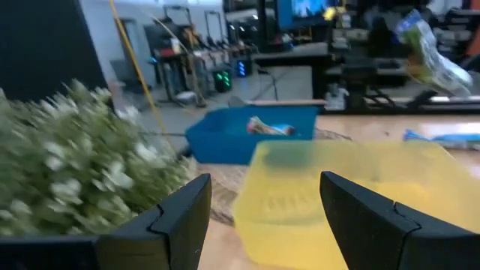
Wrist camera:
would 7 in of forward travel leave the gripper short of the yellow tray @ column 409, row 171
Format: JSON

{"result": true}

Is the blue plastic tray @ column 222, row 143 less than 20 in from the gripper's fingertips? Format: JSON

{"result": true}

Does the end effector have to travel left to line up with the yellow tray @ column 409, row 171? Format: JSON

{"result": false}

